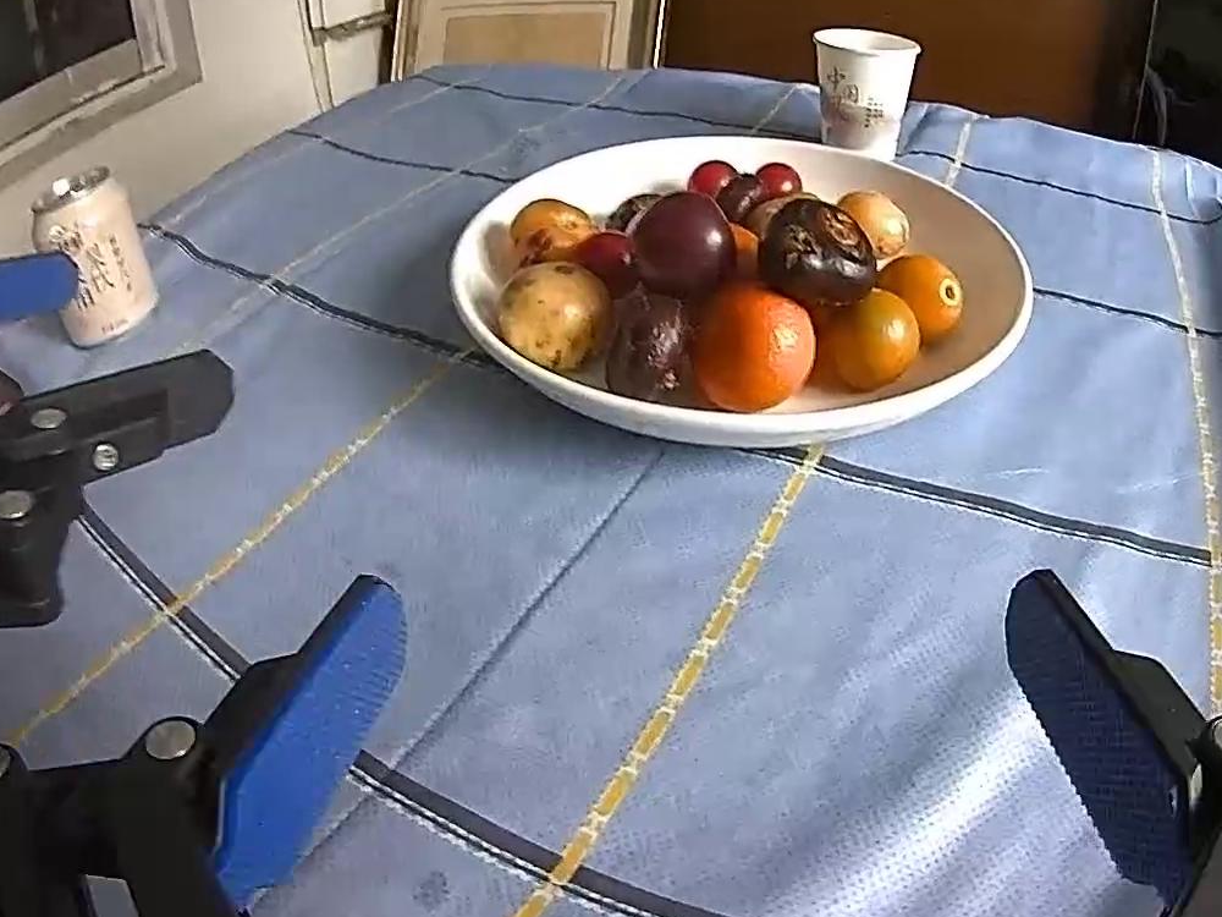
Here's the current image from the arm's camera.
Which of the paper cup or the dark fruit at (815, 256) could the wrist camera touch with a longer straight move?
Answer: the paper cup
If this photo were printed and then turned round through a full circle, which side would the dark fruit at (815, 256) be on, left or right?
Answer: right
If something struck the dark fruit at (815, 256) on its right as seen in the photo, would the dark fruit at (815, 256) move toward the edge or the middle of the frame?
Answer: the middle
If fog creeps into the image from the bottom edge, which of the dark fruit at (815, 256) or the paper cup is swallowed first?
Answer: the dark fruit
